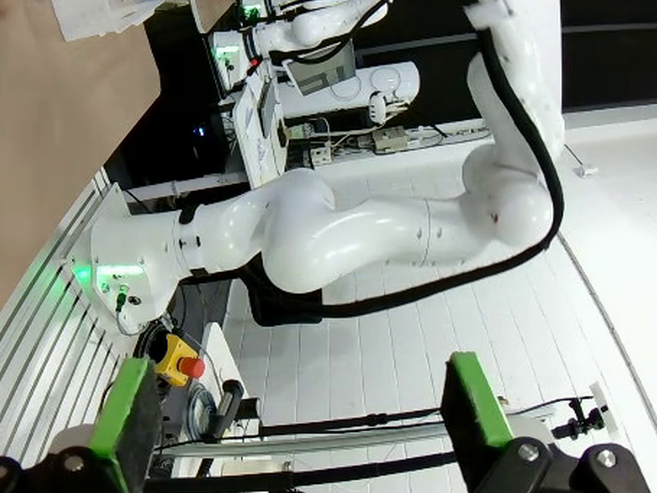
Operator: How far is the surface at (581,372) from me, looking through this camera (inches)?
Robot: 107
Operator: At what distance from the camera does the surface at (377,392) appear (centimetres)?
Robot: 295
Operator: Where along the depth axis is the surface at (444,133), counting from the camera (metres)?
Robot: 5.14
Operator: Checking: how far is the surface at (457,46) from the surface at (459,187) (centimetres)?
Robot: 140
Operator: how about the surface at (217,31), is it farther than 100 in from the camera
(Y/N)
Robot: N
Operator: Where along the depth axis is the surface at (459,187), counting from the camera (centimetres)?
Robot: 451
